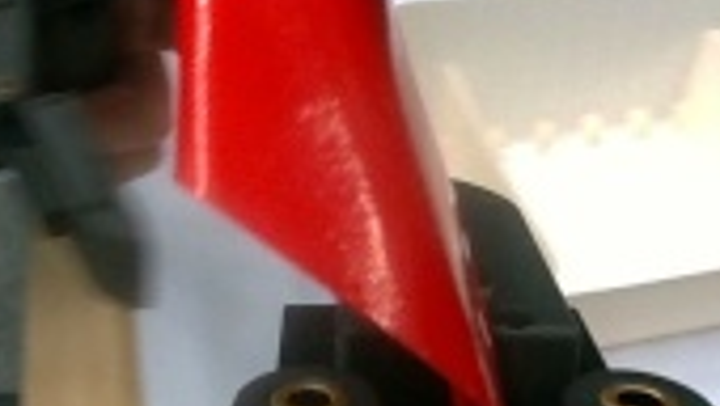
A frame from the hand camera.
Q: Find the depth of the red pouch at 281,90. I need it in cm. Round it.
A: 8 cm.
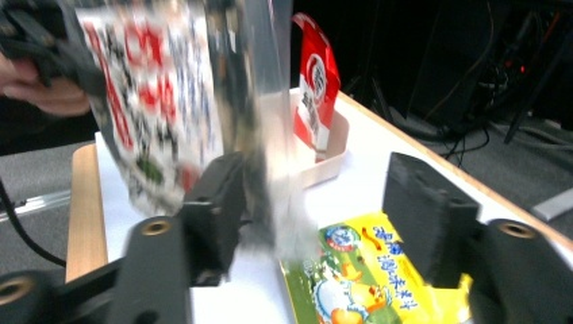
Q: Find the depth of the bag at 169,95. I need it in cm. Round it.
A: 16 cm.
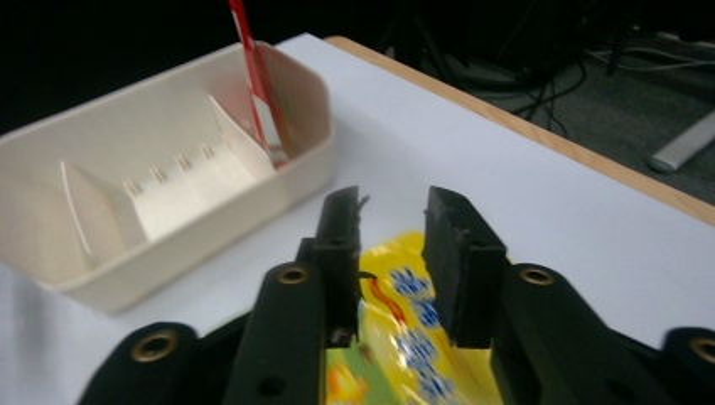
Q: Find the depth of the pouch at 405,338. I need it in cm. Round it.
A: 21 cm.
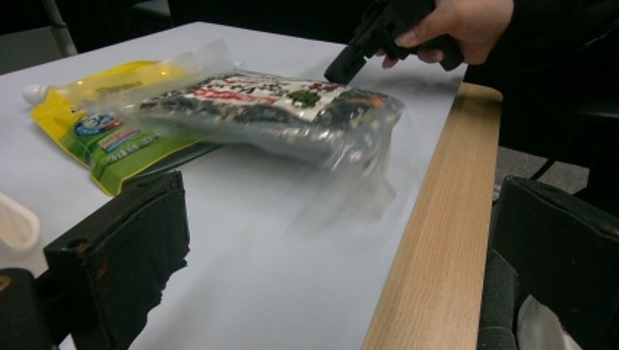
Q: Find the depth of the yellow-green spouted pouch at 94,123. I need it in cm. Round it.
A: 26 cm.
